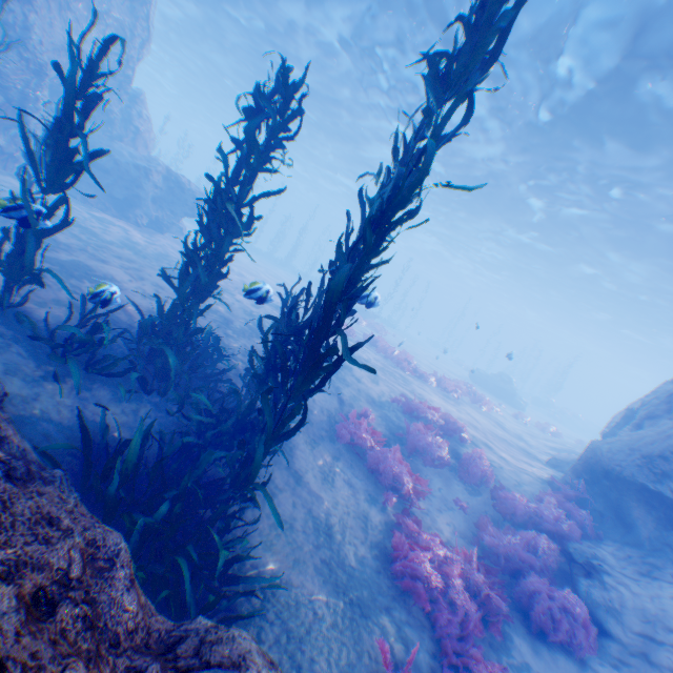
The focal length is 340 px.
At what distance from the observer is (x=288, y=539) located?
214 inches

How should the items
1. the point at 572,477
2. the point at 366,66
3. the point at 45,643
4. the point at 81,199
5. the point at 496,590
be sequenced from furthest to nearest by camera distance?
the point at 366,66
the point at 81,199
the point at 572,477
the point at 496,590
the point at 45,643

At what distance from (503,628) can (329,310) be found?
6579mm

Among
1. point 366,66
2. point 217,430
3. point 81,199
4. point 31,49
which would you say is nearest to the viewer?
point 217,430

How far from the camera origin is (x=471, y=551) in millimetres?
6891

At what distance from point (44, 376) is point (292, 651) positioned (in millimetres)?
4743

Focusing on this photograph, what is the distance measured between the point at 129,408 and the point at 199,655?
3.83 metres

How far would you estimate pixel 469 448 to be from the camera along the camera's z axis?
10.8m

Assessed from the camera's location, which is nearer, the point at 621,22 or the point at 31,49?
the point at 621,22

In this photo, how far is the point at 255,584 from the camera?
4496 millimetres

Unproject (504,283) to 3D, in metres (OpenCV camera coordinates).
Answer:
(23.72, -7.51, 47.59)

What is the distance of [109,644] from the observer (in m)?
2.27

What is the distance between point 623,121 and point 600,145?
1759 millimetres

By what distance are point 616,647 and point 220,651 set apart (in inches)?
300

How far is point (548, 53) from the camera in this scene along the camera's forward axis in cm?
1169

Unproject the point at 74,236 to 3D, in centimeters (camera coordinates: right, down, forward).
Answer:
(-744, -285, 955)

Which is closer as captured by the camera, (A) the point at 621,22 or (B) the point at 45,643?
(B) the point at 45,643

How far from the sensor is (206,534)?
13.9ft

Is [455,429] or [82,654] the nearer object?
[82,654]

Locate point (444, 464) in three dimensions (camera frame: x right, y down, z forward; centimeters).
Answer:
(308, 365, 962)

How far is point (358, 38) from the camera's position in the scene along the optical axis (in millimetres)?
16000

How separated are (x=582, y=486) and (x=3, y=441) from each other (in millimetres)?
11809

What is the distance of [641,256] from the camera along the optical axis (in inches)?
831
